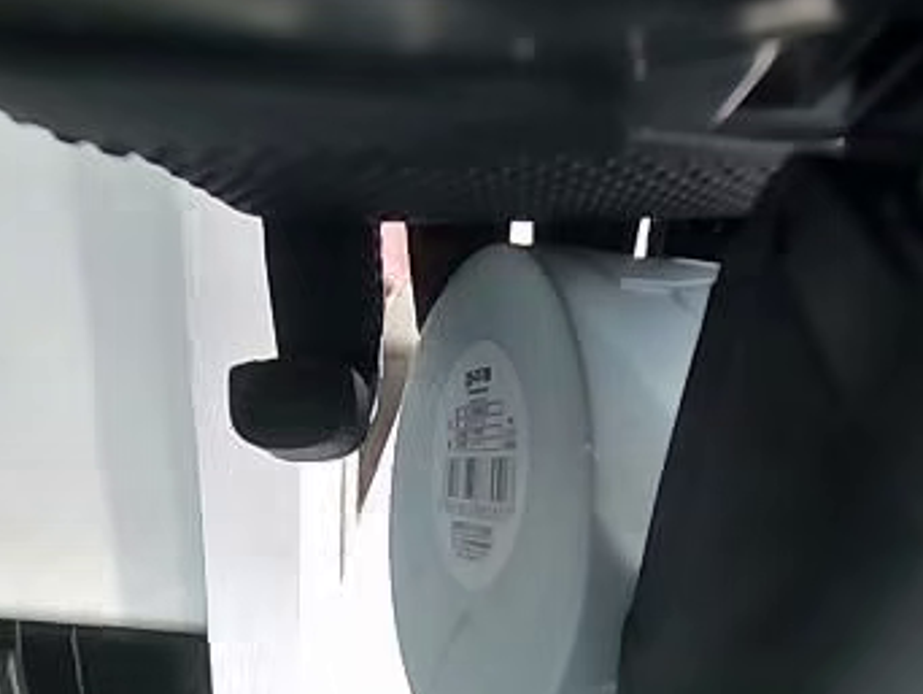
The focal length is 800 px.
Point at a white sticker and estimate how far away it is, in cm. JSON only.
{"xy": [481, 425], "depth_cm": 9.7}
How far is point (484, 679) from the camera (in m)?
0.09
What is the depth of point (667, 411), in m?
0.08
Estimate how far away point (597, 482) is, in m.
0.08
